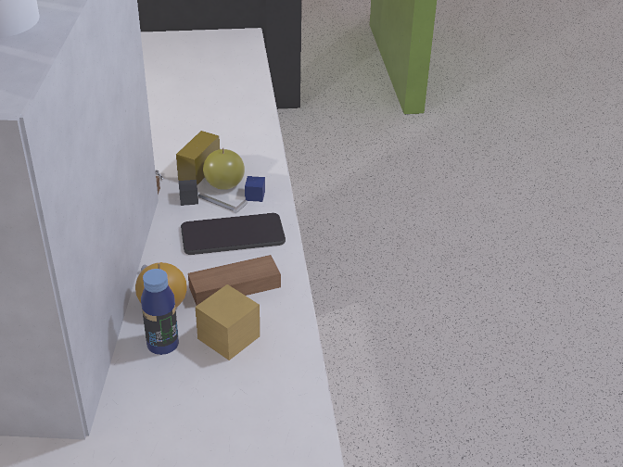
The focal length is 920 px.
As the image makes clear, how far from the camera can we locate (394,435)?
226.0cm

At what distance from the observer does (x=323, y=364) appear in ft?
3.950

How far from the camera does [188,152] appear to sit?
1.486 metres

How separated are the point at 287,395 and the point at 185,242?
33.0 centimetres

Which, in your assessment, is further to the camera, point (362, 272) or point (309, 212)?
point (309, 212)

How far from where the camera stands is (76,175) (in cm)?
100.3

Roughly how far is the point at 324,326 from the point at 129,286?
1.304m

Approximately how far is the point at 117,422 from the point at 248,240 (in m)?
0.370

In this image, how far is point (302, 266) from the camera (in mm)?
1355

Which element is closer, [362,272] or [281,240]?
[281,240]

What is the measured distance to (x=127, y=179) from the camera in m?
1.248

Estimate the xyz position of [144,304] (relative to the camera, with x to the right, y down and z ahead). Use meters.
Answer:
(-0.211, 0.089, 1.165)

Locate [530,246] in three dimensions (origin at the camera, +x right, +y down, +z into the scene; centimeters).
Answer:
(68.0, 3.9, 283.9)

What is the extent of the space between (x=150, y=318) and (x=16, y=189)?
1.130ft

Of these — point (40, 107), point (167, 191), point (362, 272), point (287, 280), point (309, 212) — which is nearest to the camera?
point (40, 107)

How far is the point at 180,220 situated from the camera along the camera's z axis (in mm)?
1434

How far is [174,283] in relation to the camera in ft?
4.071
